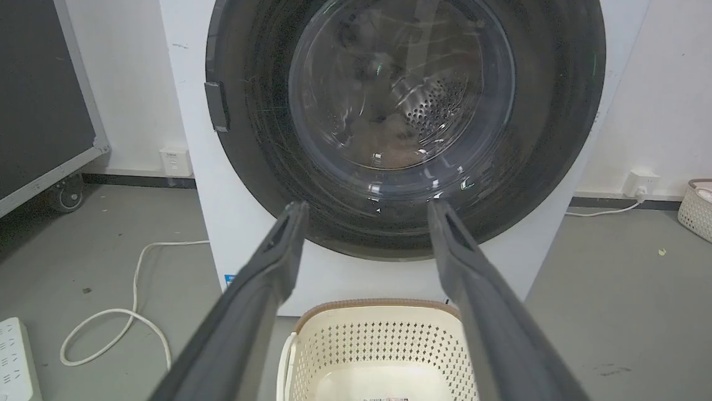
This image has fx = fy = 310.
In this image, which is closer: the spot at pixel [480, 222] or the spot at pixel [136, 132]? Tell me briefly.
the spot at pixel [480, 222]
In this picture, how far from the camera is the door near [404, 92]? In cm, please. Tell me briefly.
Looks like 44.3 centimeters.
Could you estimate how far the spot at pixel [67, 84] is from the camera? In cm, please. Tell me briefly.
The spot at pixel [67, 84] sits about 89.4 centimeters away.
I need to know: is the spot at pixel [125, 157] over 200 centimeters from the camera? Return a boolean.
False
whats closer to the camera the spot at pixel [246, 72] or the spot at pixel [68, 14]
Tell me briefly.
The spot at pixel [246, 72].
Tell me the distance between the camera and the spot at pixel [696, 172]. In cm, please. Tell me briefly.
About 102.2 centimeters.
